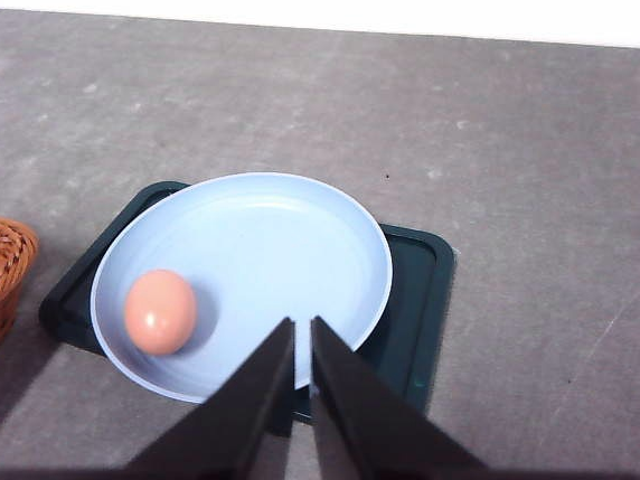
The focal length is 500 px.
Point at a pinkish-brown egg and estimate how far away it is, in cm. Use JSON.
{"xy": [160, 307], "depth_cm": 30.4}
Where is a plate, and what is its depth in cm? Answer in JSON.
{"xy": [270, 247], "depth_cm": 38.1}
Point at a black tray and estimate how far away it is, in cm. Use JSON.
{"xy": [404, 342], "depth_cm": 32.0}
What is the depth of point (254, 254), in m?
0.38
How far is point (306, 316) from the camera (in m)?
0.34
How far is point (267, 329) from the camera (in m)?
0.33
